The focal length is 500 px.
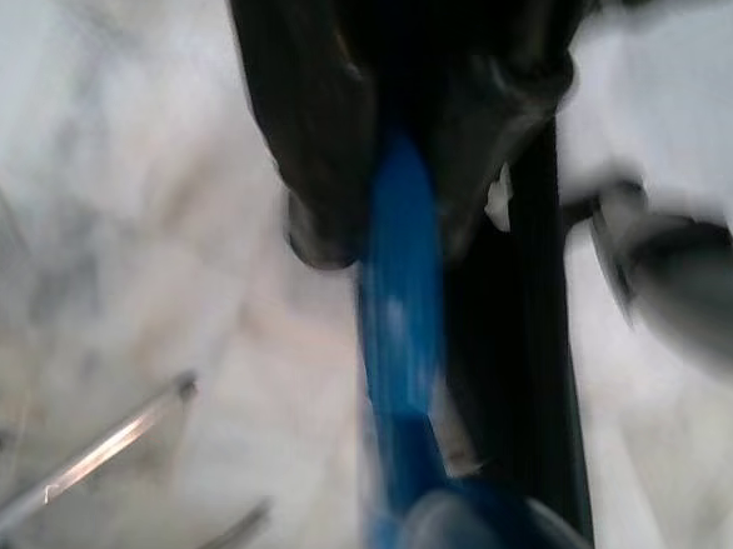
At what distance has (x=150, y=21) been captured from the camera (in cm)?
72.7

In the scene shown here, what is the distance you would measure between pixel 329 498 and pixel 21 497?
0.512 metres

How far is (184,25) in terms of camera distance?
0.725 metres

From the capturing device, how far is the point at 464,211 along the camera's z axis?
0.072 meters

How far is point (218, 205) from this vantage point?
0.817 metres

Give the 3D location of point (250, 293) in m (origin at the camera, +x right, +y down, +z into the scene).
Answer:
(-0.198, 0.032, 0.851)

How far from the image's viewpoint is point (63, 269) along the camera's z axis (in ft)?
2.824

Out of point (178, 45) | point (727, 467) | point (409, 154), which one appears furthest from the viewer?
point (727, 467)

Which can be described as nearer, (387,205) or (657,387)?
(387,205)

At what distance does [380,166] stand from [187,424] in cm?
97.4

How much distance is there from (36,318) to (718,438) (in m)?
1.238

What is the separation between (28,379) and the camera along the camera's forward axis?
3.035 ft

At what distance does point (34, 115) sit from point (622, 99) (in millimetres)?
905

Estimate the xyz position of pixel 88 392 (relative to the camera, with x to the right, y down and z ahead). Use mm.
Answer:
(-525, 222, 923)

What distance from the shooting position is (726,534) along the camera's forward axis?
0.931 m

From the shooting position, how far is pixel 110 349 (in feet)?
2.933

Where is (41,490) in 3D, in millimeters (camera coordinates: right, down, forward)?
(-480, 320, 719)

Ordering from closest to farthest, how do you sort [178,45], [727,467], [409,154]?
[409,154]
[178,45]
[727,467]

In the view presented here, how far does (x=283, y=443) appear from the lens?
928 millimetres

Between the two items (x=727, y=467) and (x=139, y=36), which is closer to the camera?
(x=139, y=36)

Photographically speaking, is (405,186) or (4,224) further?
(4,224)

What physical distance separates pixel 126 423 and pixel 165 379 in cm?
12.5

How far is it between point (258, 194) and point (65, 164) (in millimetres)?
327
